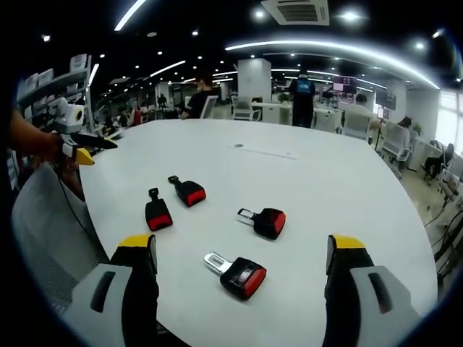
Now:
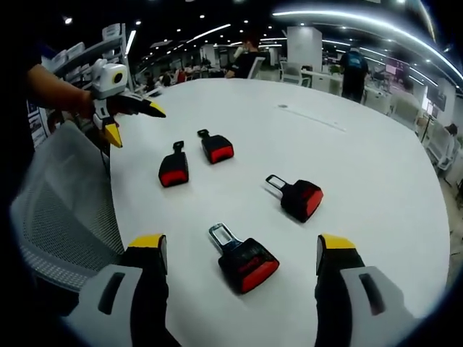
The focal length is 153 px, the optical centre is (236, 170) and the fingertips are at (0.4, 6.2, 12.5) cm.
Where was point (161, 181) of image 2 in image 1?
[149, 226]
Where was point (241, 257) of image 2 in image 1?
[237, 272]
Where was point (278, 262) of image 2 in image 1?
[265, 269]
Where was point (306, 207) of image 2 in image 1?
[274, 228]
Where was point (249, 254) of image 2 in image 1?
[242, 268]
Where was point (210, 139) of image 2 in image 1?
[183, 185]
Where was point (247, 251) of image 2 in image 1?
[240, 266]
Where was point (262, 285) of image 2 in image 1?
[258, 289]
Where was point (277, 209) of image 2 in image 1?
[251, 233]
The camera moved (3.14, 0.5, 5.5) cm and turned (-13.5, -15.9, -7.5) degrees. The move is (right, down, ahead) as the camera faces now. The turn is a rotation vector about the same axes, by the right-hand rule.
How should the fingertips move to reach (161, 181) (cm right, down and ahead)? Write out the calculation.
Match in image 1: (149, 226)
Lens distortion: too large to triangulate
Depth by eye ≈ 24.8 cm
Right of the camera ≈ -13.1 cm
Down from the camera ≈ 1.8 cm
Offset = (right, down, depth) − fingertips = (-13.1, 1.8, 24.8) − (0.4, 6.2, 12.5) = (-13.5, -4.4, 12.3) cm
Would closing now pinch that exact spot? no
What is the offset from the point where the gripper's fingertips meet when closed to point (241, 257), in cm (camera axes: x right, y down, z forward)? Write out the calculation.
Match in image 1: (237, 272)
Lens distortion: too large to triangulate
Depth by eye ≈ 13.7 cm
Right of the camera ≈ 0.6 cm
Down from the camera ≈ 8.8 cm
Offset = (right, down, depth) − fingertips = (0.6, 8.8, 13.7) − (0.4, 6.2, 12.5) = (0.2, 2.6, 1.2) cm
Would closing now pinch that exact spot? no
